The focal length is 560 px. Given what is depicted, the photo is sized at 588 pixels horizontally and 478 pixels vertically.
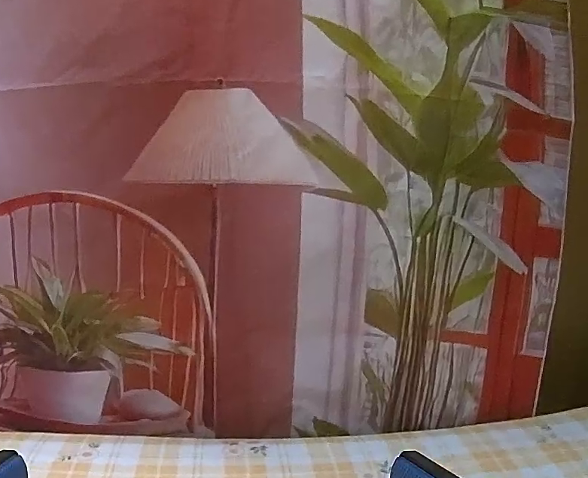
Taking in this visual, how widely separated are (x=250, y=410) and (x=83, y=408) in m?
0.239

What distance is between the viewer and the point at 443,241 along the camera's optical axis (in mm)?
720

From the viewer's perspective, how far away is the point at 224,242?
0.698 m

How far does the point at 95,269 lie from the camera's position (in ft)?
2.256

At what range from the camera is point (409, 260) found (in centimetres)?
72.4

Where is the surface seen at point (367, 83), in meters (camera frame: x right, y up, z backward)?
(0.095, 0.193, -0.671)

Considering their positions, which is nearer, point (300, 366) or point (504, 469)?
point (504, 469)

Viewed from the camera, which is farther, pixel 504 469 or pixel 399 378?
pixel 399 378

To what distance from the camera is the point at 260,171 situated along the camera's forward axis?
683mm

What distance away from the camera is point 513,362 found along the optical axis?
2.493 ft

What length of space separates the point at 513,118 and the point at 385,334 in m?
0.339

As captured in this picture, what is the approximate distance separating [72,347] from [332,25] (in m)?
0.541

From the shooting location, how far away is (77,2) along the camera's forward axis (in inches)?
24.10

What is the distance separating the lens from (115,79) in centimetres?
64.0

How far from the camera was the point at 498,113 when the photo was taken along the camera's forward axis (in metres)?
0.686

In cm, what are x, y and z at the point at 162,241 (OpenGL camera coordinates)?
(-16.4, -0.2, -68.9)

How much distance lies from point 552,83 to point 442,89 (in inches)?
6.53

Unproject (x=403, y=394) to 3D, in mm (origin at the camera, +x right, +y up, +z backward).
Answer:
(159, -214, -762)

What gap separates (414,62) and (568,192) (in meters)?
0.279

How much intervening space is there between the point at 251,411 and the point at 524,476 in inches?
15.21
